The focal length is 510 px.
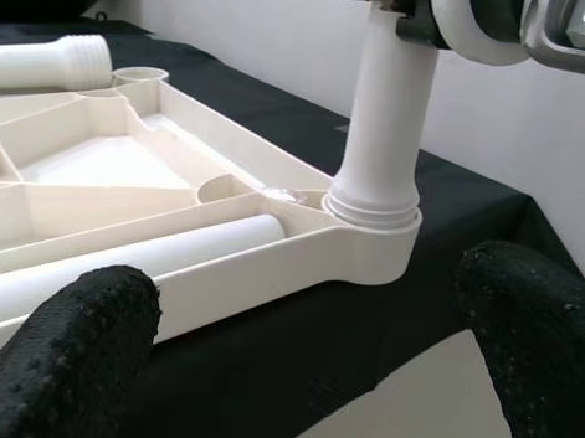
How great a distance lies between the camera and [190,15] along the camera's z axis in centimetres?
84.4

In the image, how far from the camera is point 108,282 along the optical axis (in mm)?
85

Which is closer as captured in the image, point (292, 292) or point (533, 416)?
point (533, 416)

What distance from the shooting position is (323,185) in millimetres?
335

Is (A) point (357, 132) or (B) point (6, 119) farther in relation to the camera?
(B) point (6, 119)

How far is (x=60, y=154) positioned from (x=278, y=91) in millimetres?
329

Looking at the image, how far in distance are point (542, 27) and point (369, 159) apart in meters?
0.11

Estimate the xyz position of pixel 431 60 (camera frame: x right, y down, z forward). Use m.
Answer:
(0.066, -0.076, 0.245)

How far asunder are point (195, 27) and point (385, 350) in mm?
685

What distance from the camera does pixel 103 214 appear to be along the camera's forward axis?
28.7 cm

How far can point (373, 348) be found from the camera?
0.32 metres

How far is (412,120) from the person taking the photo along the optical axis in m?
0.26

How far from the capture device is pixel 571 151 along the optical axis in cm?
38.8

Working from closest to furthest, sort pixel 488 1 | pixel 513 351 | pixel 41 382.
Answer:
pixel 41 382 < pixel 513 351 < pixel 488 1

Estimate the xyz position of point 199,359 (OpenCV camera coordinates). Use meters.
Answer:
(-0.042, 0.064, 0.226)

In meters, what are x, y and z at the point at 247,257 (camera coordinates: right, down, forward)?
(-0.020, 0.018, 0.227)

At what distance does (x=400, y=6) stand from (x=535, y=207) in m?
0.26

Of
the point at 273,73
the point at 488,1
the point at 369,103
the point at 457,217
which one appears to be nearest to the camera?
the point at 488,1

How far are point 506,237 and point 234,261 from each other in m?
0.27

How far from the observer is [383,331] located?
0.32 metres

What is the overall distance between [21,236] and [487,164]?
0.37 meters

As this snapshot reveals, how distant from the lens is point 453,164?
18.39 inches

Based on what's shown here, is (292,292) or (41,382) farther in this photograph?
(292,292)
